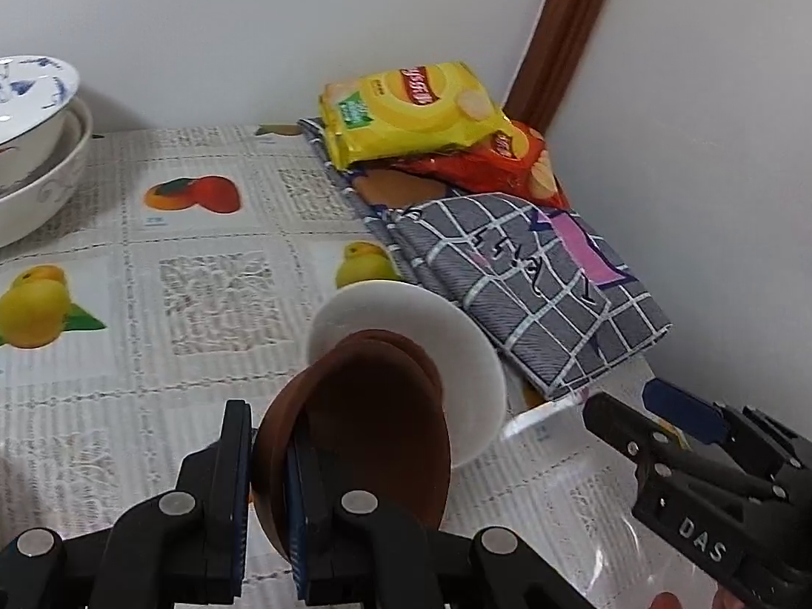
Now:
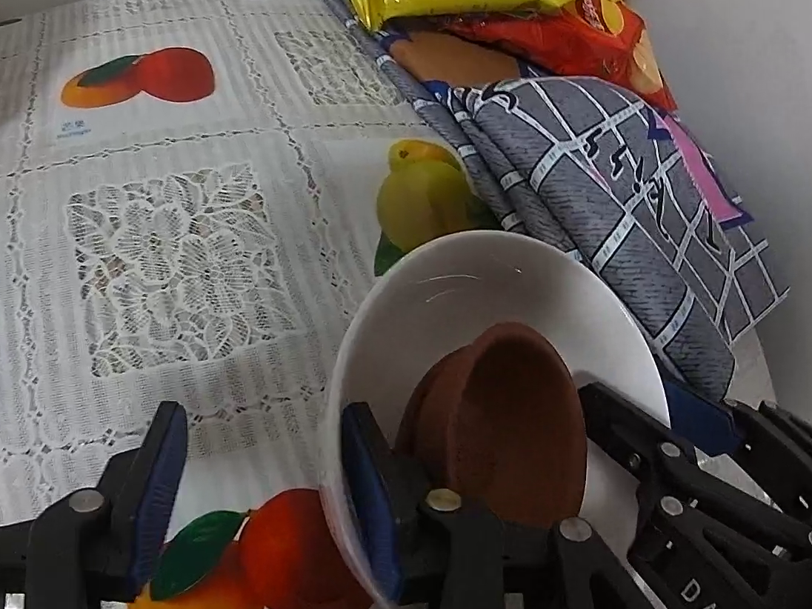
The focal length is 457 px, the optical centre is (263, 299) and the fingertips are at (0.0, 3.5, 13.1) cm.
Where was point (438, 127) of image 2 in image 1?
[377, 234]
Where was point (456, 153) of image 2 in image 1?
[387, 249]
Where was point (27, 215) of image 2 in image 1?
[135, 267]
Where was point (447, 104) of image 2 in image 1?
[384, 219]
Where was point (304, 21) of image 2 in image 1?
[298, 161]
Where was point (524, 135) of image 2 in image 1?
[424, 235]
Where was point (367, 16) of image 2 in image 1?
[338, 161]
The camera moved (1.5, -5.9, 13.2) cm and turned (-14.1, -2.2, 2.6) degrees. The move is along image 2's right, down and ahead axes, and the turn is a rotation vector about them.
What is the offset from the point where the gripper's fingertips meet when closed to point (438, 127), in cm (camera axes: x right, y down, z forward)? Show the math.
Match in image 1: (377, 234)
Lens distortion: too large to triangulate
Estimated depth ≈ 21.1 cm
Right of the camera ≈ 9.0 cm
Down from the camera ≈ -8.8 cm
From the fingertips = (right, down, depth) - fingertips = (9.0, -8.8, 21.1) - (0.0, 3.5, 13.1) = (9.0, -12.3, 8.0) cm
Between the fingers? no
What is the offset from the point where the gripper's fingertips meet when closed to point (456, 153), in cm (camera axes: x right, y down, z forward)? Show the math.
Match in image 1: (387, 249)
Lens distortion: too large to triangulate
Estimated depth ≈ 20.4 cm
Right of the camera ≈ 9.6 cm
Down from the camera ≈ -7.2 cm
From the fingertips = (right, down, depth) - fingertips = (9.6, -7.2, 20.4) - (0.0, 3.5, 13.1) = (9.6, -10.7, 7.3) cm
Between the fingers? no
